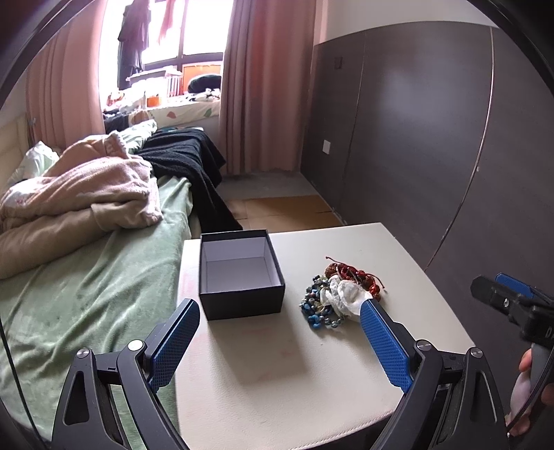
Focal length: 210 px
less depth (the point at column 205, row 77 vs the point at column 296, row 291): the point at column 296, row 291
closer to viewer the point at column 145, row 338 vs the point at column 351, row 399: the point at column 351, row 399
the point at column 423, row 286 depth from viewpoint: 32.0 centimeters
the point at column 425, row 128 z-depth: 57.0 centimeters
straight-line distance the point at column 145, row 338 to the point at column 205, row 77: 185.1 centimeters
